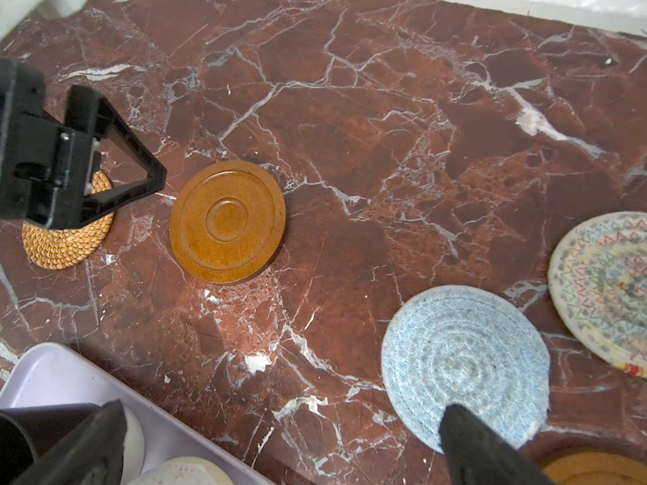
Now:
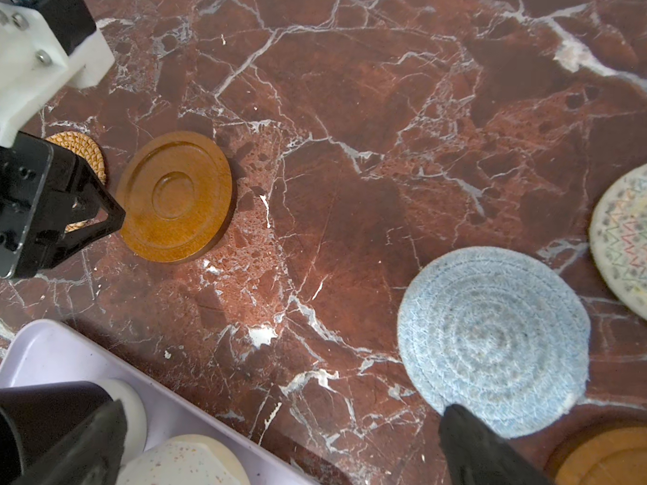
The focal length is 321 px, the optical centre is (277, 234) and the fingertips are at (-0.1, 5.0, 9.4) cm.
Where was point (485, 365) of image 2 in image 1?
[459, 393]
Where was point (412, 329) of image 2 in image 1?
[394, 359]
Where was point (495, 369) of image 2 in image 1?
[468, 397]
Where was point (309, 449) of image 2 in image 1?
[299, 472]
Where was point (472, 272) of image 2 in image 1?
[447, 308]
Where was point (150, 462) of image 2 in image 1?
[152, 479]
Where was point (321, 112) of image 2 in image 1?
[315, 159]
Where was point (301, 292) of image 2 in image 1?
[294, 323]
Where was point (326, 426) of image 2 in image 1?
[315, 450]
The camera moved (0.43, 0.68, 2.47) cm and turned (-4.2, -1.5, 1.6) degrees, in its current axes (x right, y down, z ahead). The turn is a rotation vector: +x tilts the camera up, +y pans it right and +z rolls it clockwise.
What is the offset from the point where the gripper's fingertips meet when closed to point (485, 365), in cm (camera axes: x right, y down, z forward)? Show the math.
Match in image 1: (459, 393)
Lens distortion: small
Corrected for the turn = (459, 393) rotated by (4.2, 1.5, -1.6) degrees = (468, 362)
Disparity in x = 468 - 485 = -17 px
Pixels from centre = 468 - 277 = 191 px
Depth = (focal length · move right - pixels from centre · move ahead) / disparity = (321 · 0.43 - 191 · 2.47) / (-17) = (138.03 - 471.77) / (-17) = -333.74 / (-17) = 19.6 cm
Right of the camera ≈ 12.7 cm
Down from the camera ≈ 7.5 cm
From the fingertips = (right, down, depth) - fingertips = (12.7, 7.5, 19.6) - (-0.1, 5.0, 9.4) = (12.8, 2.5, 10.2) cm
If I closed now, would that point be between the fingertips? no
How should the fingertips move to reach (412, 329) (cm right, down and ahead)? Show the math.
Match in image 1: (394, 359)
Lens distortion: small
Corrected for the turn = (394, 359) rotated by (4.2, 1.5, -1.6) degrees = (404, 330)
Disparity in x = 404 - 412 = -8 px, too small to triangulate
Depth by eye ≈ 21.0 cm
Right of the camera ≈ 8.9 cm
Down from the camera ≈ 5.8 cm
From the fingertips = (right, down, depth) - fingertips = (8.9, 5.8, 21.0) - (-0.1, 5.0, 9.4) = (9.0, 0.8, 11.6) cm
If I closed now, would that point be between the fingertips? no
